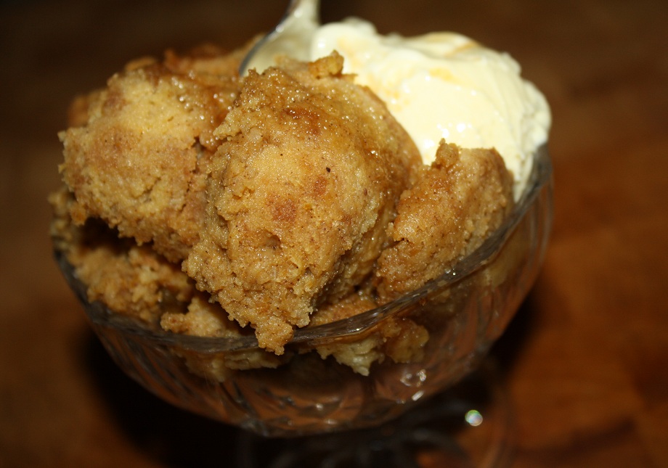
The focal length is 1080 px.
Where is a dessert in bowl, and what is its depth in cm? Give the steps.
Location: (290, 240)
Edge pixels: (51, 196), (530, 284)
Size in the image = sqrt((530 - 51)**2 + (284 - 196)**2) = 487 px
Physical size ~ 10.0 cm
Depth = focal length * physical size / size in the image = 1080 * 10.0 / 487 = 22.2 cm
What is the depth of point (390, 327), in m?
0.216
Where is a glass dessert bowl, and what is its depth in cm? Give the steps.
Location: (328, 382)
Edge pixels: (154, 392), (531, 284)
Size in the image = sqrt((531 - 154)**2 + (392 - 284)**2) = 392 px
Physical size ~ 8.5 cm
Depth = focal length * physical size / size in the image = 1080 * 8.5 / 392 = 23.4 cm
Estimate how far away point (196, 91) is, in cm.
22.7
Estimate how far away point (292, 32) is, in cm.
26.2
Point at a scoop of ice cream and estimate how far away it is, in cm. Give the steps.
Location: (446, 91)
Edge pixels: (318, 30), (547, 138)
Size in the image = sqrt((547 - 318)**2 + (138 - 30)**2) = 253 px
Physical size ~ 5.6 cm
Depth = focal length * physical size / size in the image = 1080 * 5.6 / 253 = 23.9 cm
